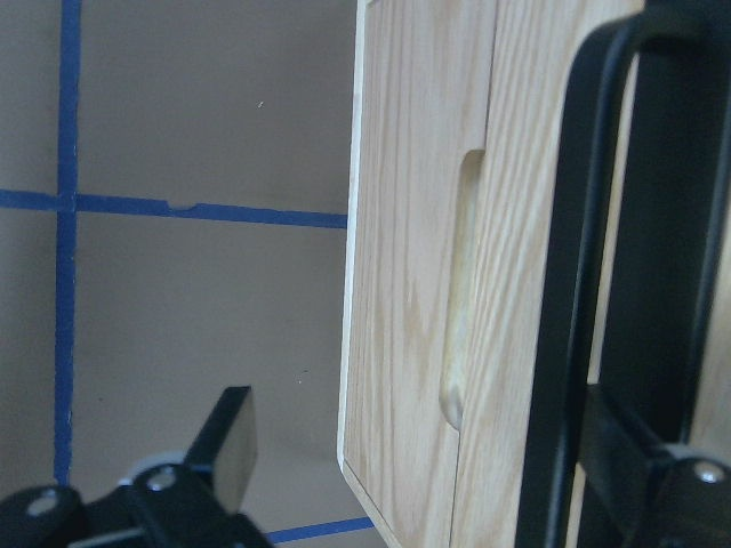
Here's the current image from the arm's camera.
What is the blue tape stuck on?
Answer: The blue tape is stuck on the flat grey surface.
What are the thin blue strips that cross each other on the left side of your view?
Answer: They look like strips of blue tape.
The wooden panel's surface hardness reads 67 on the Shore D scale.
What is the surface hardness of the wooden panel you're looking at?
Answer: The wooden panel's surface hardness is 67 on the Shore D scale.
What's the straight distance from the spot at pixel [238, 226] over to the handle bar at [571, 287] (meters)? Leave out the unit.
Answer: 0.264
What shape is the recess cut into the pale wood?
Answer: The recess is a long, narrow slot with rounded ends.
distance from camera to the spot at pixel [597, 425] (meters)? Leave out the unit.
Answer: 0.141
From this vantage point, how far off is the handle bar at [571, 287] (meters)? Leave out the unit.
Answer: 0.128
What is the distance between the camera and the spot at pixel [447, 344] (meters)? Leave out the unit.
Answer: 0.240
